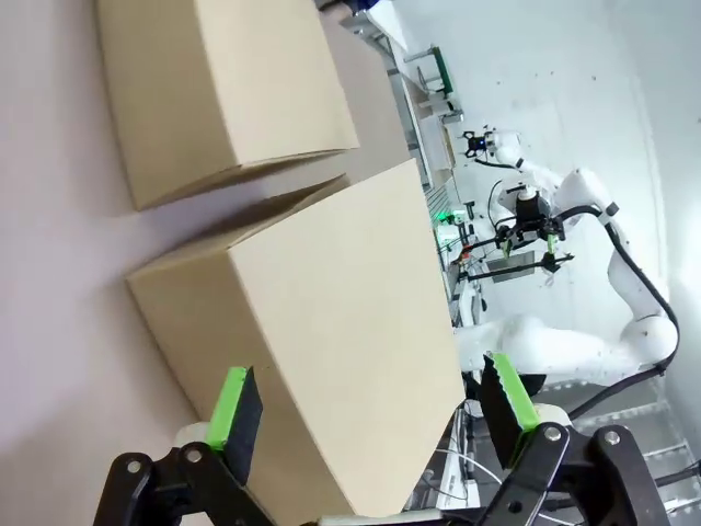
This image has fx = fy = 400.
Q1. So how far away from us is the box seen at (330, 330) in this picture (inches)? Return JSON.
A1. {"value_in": 9.2}

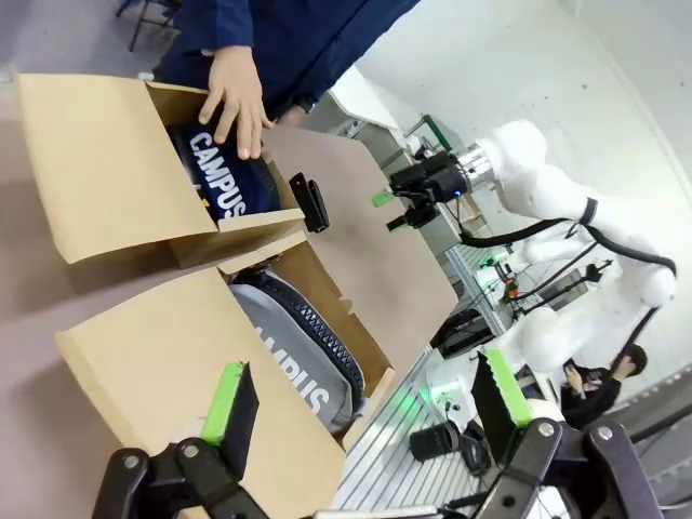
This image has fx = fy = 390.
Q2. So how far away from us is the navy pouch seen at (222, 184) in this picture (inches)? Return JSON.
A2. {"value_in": 20.1}

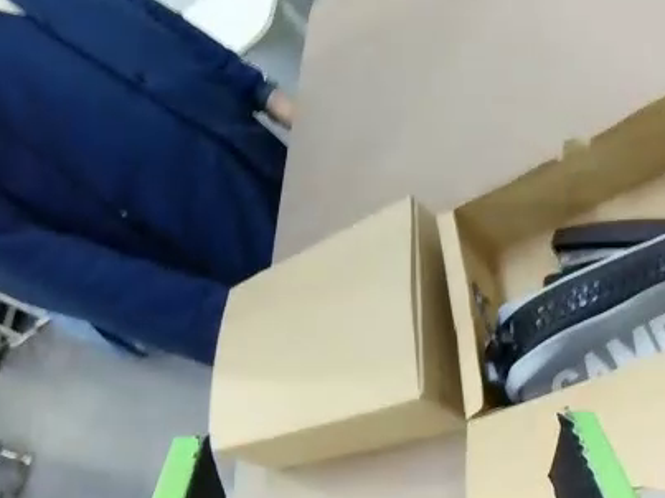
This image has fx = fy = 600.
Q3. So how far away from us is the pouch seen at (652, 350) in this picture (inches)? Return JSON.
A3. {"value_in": 12.2}

